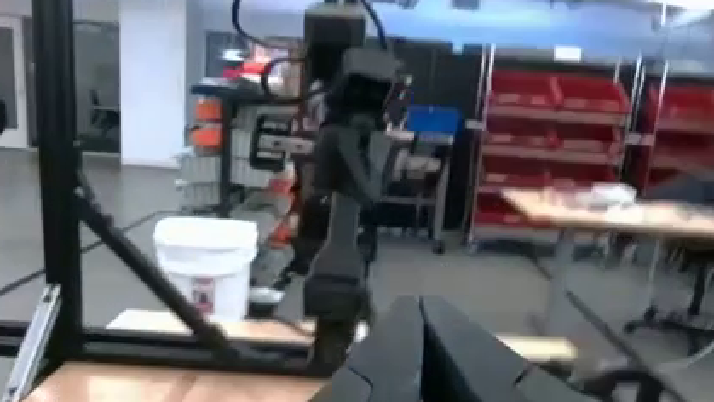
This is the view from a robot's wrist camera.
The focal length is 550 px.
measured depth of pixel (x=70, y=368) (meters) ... 0.712
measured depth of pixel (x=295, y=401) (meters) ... 0.674
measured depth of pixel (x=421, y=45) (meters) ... 4.653
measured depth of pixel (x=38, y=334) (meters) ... 0.679
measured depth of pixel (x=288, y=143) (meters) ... 0.502
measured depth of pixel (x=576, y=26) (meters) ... 4.881
